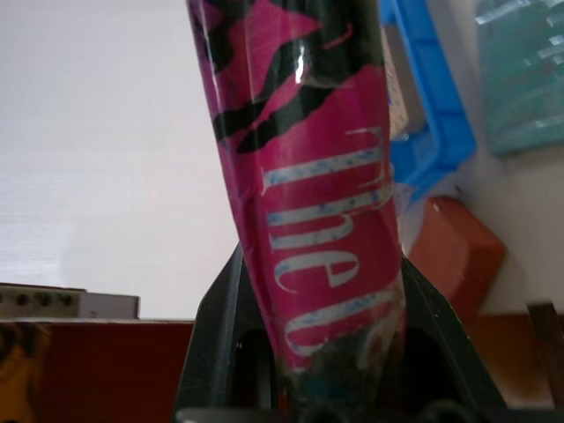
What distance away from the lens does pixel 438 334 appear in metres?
0.06

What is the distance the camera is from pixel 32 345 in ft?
0.39

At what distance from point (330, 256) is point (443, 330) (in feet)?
0.09

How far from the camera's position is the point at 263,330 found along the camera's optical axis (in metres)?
0.06

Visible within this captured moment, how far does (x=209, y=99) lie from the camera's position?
6.6 centimetres

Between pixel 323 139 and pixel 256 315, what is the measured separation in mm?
35

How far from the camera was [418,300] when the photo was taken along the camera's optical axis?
0.07 meters

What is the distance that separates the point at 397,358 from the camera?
6.2 cm

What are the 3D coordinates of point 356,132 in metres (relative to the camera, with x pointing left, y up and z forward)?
(-0.013, 0.014, 0.061)

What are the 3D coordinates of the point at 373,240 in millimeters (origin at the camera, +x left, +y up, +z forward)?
(-16, -5, 61)

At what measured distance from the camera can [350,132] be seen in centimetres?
6.0

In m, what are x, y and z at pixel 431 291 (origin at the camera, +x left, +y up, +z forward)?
(-0.031, -0.016, 0.072)

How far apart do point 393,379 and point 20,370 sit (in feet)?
0.40

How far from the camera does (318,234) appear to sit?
0.195 feet

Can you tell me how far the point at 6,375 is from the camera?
0.365 feet
